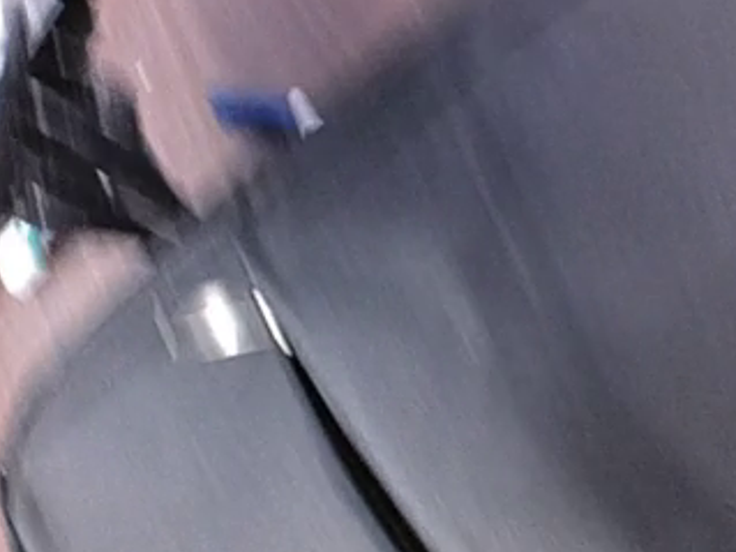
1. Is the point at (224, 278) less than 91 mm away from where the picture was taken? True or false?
False.
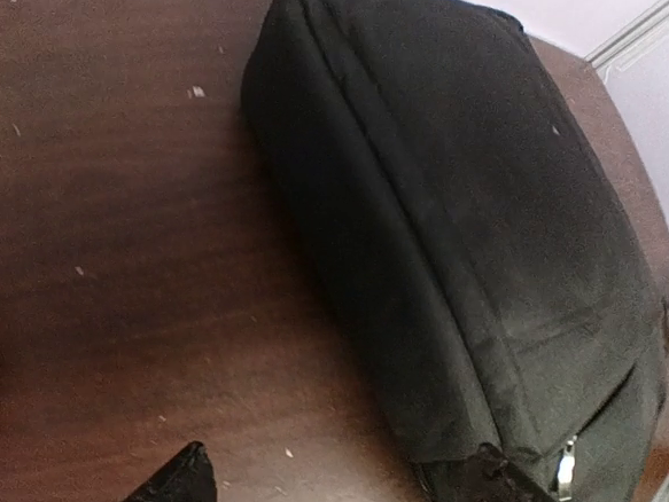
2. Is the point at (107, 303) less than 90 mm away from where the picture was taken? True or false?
False.
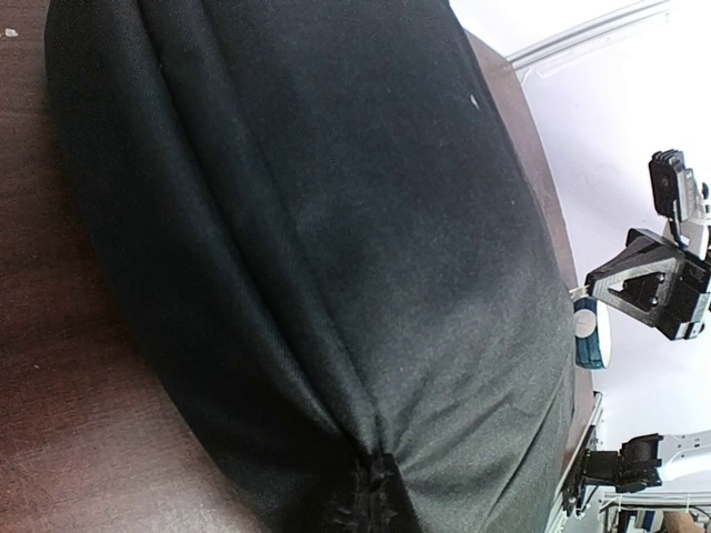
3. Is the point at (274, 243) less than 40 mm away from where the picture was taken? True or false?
False.
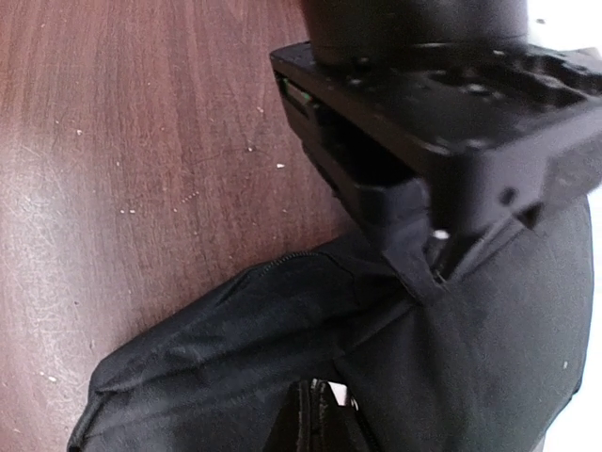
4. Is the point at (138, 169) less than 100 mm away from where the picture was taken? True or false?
False.
